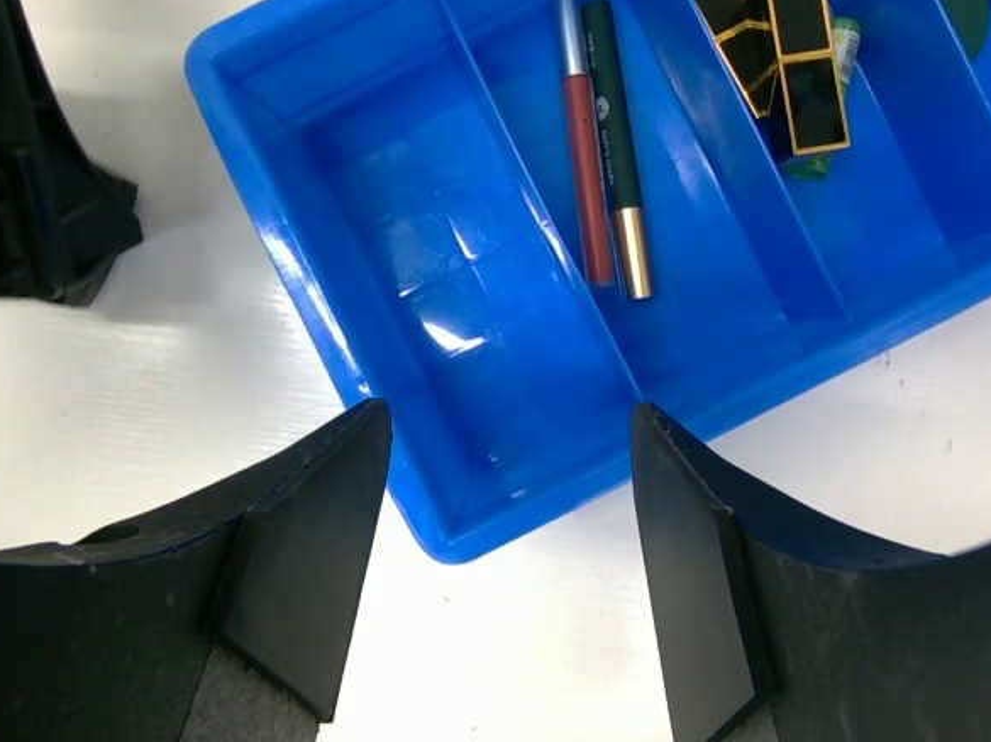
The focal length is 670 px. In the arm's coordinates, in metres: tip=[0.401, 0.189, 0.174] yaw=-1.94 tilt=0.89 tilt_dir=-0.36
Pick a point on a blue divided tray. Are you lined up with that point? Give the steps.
Blue divided tray: at (380, 102)
Where the gripper would land if lowered straight down: (527, 380)
Gap right in the picture ≈ -0.066 m
Gap up in the picture ≈ 0.123 m
Picture right, in the arm's axes = (cos(yaw), sin(yaw)) = (cos(-1.94), sin(-1.94)) = (-0.361, -0.933)
Picture up, in the arm's axes = (-sin(yaw), cos(yaw)) = (0.933, -0.361)
Move = gap right × picture right + gap up × picture up = -0.066 × (-0.361, -0.933) + 0.123 × (0.933, -0.361) = (0.139, 0.017) m
Goal = tip + move = (0.401, 0.189) + (0.139, 0.017) = (0.540, 0.206) m
Length of the move = √(0.139² + 0.017²) = 0.140 m
Lined up (within 0.02 m)? 0.140 ≥ 0.02, so no
